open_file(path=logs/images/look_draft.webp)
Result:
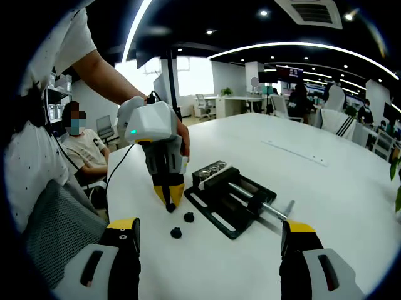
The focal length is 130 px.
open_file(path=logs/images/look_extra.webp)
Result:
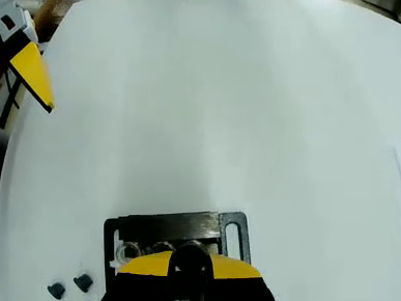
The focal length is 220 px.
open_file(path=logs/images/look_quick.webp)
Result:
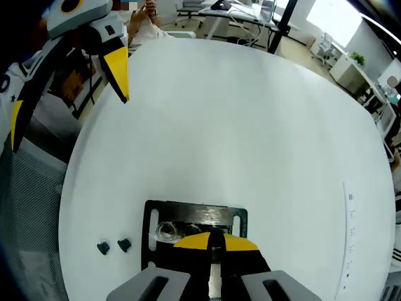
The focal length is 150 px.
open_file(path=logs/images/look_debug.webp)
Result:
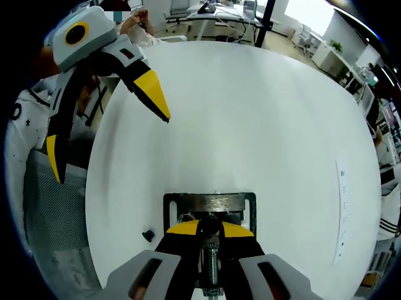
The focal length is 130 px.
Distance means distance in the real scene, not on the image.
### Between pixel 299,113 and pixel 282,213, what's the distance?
About 235 millimeters

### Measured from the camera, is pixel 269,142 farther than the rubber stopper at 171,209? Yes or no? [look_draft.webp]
Yes

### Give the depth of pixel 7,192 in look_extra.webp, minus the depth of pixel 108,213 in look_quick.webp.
33 millimeters

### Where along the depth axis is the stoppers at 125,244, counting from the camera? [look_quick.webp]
About 150 millimeters

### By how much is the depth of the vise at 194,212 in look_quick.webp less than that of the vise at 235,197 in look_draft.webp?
98 millimeters

